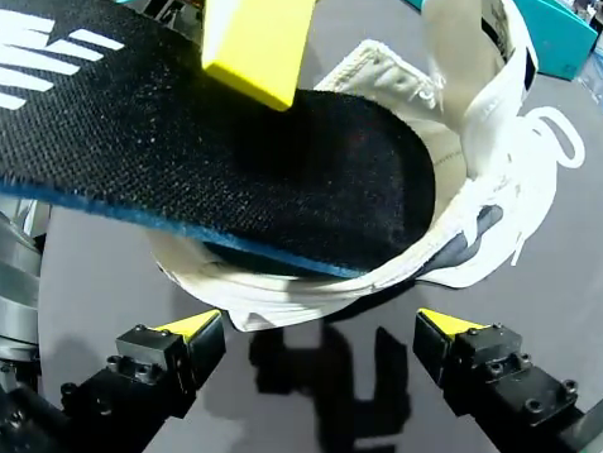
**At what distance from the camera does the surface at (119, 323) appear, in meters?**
0.177 meters

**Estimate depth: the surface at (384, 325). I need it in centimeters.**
16.2 centimeters

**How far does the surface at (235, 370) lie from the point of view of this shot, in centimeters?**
15.9 centimeters

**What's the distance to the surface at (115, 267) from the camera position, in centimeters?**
19.8 centimeters

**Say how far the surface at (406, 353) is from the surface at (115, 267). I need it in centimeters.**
24.4 centimeters

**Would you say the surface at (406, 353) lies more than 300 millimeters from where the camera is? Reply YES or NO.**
NO

